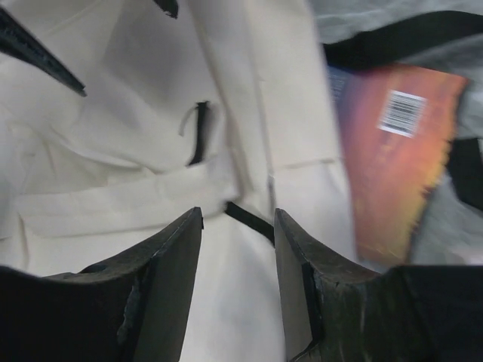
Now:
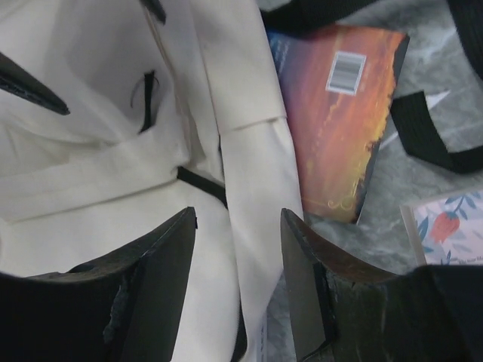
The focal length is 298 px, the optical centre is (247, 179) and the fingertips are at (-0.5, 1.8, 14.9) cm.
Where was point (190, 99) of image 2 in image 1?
[242, 131]
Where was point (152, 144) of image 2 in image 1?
[199, 176]
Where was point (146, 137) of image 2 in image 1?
[194, 169]
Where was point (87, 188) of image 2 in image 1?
[127, 213]
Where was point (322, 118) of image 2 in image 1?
[375, 159]
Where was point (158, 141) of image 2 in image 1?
[206, 173]
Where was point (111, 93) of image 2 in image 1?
[160, 119]
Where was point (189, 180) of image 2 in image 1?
[237, 216]
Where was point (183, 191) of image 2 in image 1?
[229, 227]
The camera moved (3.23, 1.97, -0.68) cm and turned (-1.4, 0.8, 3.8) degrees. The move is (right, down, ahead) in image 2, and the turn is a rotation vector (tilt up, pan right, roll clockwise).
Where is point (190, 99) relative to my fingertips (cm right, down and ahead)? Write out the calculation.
In image 1: (242, 131)
Lens distortion: small
Without the rotation = (242, 131) rotated by (1.4, -0.8, -3.8) degrees = (234, 124)
Shift in x = 234 - 190 = 44 px
Pixels from centre = 234 - 247 = -13 px
Depth = (focal length * move right - pixels from centre * move ahead) / shift = (298 * 3.23 - (-13) * (-0.68)) / 44 = (962.54 - 8.84) / 44 = 953.7 / 44 = 21.7 cm
Right of the camera = (x - centre x) * depth / focal length = (190 - 247) * 21.7 / 298 = -4.2 cm
Down from the camera = (y - centre y) * depth / focal length = (99 - 179) * 21.7 / 298 = -5.8 cm
Offset = (right, down, depth) - fingertips = (-4.2, -5.8, 21.7) - (-0.5, 1.8, 14.9) = (-3.7, -7.6, 6.8) cm
Would closing now pinch that exact spot? no
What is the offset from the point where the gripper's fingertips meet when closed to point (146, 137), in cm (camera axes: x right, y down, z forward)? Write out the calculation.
In image 1: (194, 169)
Lens distortion: small
Without the rotation = (194, 169) rotated by (1.4, -0.8, -3.8) degrees = (189, 165)
Shift in x = 189 - 146 = 43 px
Pixels from centre = 189 - 247 = -58 px
Depth = (focal length * move right - pixels from centre * move ahead) / shift = (298 * 3.23 - (-58) * (-0.68)) / 43 = (962.54 - 39.44) / 43 = 923.1 / 43 = 21.5 cm
Right of the camera = (x - centre x) * depth / focal length = (146 - 247) * 21.5 / 298 = -7.3 cm
Down from the camera = (y - centre y) * depth / focal length = (137 - 179) * 21.5 / 298 = -3.0 cm
Offset = (right, down, depth) - fingertips = (-7.3, -3.0, 21.5) - (-0.5, 1.8, 14.9) = (-6.8, -4.8, 6.6) cm
Would closing now pinch that exact spot? no
